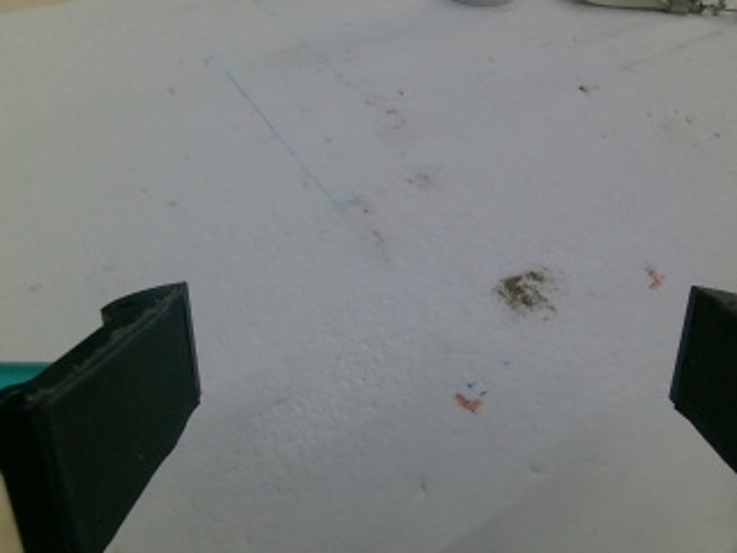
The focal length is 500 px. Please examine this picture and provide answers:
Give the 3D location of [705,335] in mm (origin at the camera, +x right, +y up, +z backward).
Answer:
(60, -10, -87)

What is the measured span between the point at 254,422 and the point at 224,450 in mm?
12

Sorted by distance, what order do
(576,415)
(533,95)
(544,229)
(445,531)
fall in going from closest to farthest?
(445,531), (576,415), (544,229), (533,95)

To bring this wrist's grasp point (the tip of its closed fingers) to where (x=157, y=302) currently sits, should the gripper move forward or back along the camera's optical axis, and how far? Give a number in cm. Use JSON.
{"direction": "back", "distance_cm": 3.0}

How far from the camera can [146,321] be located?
0.253 ft

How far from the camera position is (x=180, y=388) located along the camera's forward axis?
88mm

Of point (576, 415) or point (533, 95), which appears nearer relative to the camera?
point (576, 415)

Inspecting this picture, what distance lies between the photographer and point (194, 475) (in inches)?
5.84

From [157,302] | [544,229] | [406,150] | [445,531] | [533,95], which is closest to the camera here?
[157,302]

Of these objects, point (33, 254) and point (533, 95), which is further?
point (533, 95)

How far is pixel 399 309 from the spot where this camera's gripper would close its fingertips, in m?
0.07

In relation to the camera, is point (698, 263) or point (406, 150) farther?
point (406, 150)

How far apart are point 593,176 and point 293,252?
0.15 meters

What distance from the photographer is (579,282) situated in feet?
0.65

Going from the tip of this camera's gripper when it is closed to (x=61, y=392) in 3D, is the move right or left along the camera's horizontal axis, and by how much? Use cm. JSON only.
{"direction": "left", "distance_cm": 5.0}

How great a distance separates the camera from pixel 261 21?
324mm

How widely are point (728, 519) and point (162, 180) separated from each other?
0.25 metres

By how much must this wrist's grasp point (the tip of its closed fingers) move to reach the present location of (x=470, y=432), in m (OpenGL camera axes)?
(0.019, -0.043, -0.046)

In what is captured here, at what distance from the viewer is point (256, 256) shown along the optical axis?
0.20 metres

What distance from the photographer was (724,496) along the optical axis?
0.15 metres

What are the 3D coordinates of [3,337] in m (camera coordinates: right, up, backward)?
(-0.127, -0.021, -0.176)

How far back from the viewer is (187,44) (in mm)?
304

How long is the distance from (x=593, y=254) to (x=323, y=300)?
4.47 inches

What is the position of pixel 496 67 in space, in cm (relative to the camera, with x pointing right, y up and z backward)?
(7.7, 12.5, -29.5)

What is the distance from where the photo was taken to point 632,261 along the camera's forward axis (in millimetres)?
204

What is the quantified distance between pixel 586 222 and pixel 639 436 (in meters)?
0.10

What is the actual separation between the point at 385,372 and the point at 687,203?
16.6 centimetres
